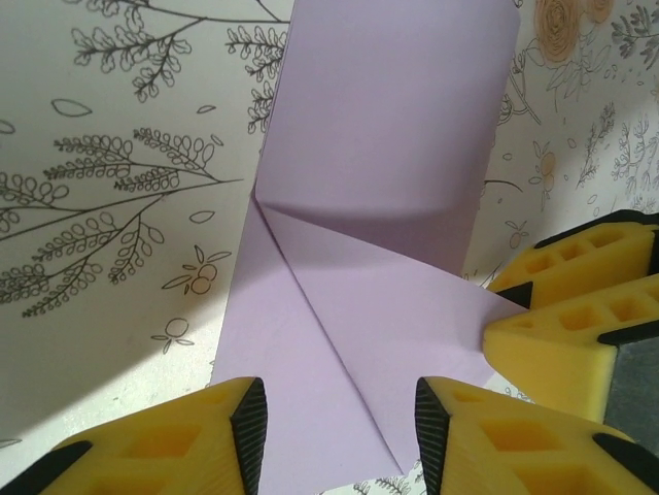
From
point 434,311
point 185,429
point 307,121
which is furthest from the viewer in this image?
point 434,311

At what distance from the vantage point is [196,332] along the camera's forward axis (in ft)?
0.365

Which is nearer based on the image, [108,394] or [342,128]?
[108,394]

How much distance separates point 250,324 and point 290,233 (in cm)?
3.0

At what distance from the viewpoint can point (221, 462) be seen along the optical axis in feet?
0.205

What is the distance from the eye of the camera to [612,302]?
4.69 inches

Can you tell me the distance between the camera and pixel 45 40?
0.267 ft

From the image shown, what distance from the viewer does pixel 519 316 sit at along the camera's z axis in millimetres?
135

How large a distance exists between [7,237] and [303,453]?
0.366ft

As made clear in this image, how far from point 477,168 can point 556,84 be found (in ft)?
0.225

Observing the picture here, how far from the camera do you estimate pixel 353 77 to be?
12.5 centimetres

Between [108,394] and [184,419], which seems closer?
[184,419]

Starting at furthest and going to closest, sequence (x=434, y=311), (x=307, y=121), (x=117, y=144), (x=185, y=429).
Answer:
(x=434, y=311) → (x=307, y=121) → (x=117, y=144) → (x=185, y=429)

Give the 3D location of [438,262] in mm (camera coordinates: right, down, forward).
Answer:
(43, 6, 165)

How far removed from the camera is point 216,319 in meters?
0.114

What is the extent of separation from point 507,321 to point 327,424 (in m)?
0.074

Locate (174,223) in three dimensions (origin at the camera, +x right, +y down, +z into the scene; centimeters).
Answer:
(-4.1, -0.6, 10.3)

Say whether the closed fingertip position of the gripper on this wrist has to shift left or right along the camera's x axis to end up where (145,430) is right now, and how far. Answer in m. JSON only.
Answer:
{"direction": "left", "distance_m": 0.034}

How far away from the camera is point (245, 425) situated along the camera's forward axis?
0.250 ft

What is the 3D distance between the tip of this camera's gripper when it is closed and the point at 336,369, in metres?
0.051

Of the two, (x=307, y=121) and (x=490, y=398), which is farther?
(x=307, y=121)

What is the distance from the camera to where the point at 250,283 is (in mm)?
118

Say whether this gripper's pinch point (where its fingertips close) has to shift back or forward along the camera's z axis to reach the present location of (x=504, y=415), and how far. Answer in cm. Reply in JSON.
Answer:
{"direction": "back", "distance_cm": 2.3}

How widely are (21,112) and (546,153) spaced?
20.5cm

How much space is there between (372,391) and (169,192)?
10.4cm

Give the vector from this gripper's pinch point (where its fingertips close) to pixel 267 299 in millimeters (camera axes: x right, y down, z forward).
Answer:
(-22, -19, 29)

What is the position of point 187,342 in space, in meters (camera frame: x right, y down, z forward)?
(-0.040, 0.026, 0.111)
